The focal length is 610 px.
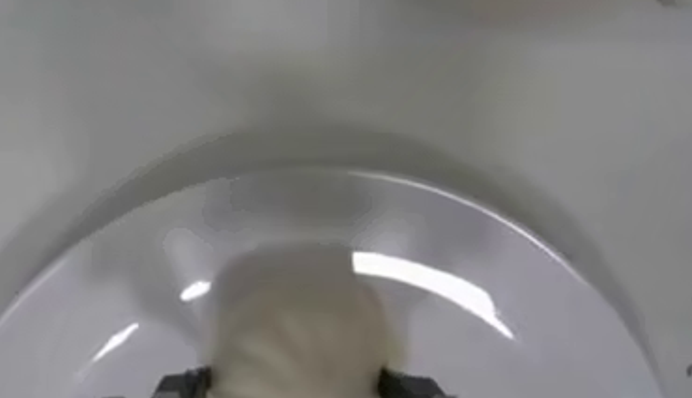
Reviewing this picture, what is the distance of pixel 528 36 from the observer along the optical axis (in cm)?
28.8

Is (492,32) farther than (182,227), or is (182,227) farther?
(492,32)

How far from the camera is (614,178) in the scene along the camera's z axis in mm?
294

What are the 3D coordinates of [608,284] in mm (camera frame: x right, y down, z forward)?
(117, 39, 290)

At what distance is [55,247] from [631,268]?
0.826 feet

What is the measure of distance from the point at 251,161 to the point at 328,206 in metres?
0.040

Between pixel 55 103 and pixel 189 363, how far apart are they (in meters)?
0.118

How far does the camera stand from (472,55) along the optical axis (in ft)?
0.922

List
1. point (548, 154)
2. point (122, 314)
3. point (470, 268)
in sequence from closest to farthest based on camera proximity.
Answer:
point (122, 314) → point (470, 268) → point (548, 154)

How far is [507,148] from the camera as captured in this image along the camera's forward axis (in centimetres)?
28.2

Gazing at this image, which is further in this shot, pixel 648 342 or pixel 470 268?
pixel 648 342

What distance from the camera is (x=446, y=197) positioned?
0.797 feet

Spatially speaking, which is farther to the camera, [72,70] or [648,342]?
[648,342]

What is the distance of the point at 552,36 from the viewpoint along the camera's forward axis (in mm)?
291

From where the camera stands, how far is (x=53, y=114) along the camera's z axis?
237 millimetres

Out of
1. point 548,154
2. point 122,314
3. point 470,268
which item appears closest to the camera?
point 122,314

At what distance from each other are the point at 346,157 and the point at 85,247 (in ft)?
0.372

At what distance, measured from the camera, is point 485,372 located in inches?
10.48

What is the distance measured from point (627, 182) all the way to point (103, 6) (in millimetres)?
241

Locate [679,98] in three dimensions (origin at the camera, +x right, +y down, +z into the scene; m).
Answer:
(0.151, -0.045, 0.304)

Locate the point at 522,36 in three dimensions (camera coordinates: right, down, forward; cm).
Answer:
(7.7, -7.1, 28.7)

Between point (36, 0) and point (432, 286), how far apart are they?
0.199 metres

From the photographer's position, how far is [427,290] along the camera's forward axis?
257 millimetres
